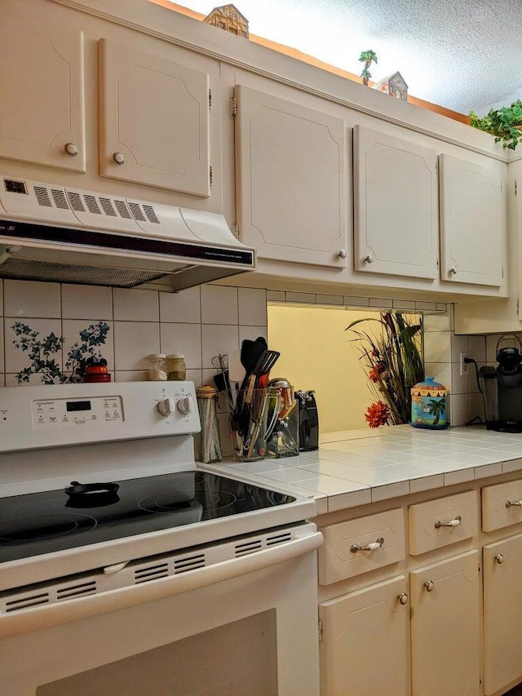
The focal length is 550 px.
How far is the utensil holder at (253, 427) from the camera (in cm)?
172.5
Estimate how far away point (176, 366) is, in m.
1.695
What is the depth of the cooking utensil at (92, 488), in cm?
128.5
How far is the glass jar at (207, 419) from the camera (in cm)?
171.9
